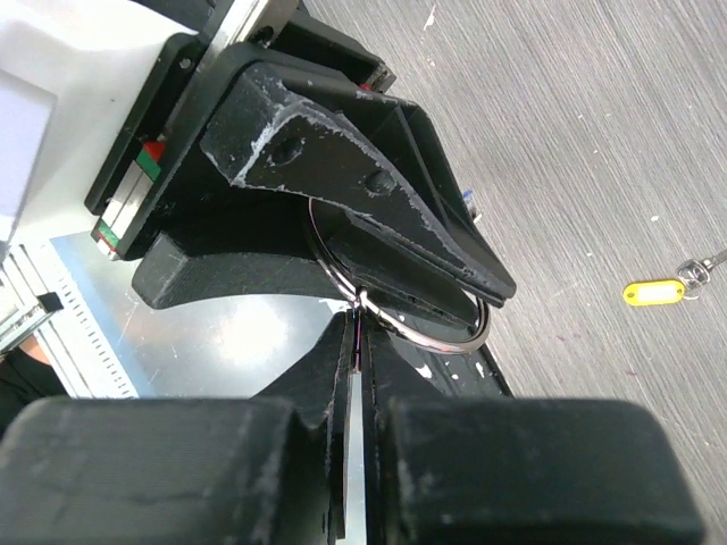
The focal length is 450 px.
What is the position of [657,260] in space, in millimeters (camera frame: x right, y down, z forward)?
(268, -11, 405)

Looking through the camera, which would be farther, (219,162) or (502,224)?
(502,224)

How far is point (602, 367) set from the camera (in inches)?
17.18

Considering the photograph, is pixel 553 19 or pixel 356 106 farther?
pixel 553 19

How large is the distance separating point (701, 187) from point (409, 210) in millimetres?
385

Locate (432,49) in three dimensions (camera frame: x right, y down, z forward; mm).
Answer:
(65, -215, 426)

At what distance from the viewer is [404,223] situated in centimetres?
12.9

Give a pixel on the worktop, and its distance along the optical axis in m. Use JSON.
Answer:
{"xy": [591, 136], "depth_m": 0.401}

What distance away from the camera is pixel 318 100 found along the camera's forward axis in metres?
0.100

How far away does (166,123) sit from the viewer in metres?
0.096

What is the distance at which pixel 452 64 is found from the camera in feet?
1.390

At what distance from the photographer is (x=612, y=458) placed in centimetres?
3.2

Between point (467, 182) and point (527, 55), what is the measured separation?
125mm

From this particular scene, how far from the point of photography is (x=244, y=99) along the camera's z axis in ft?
0.278

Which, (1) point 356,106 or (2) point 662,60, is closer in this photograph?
(1) point 356,106

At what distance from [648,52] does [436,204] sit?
35.5cm

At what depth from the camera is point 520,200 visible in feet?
1.409

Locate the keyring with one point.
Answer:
[423, 338]

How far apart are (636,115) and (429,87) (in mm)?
186
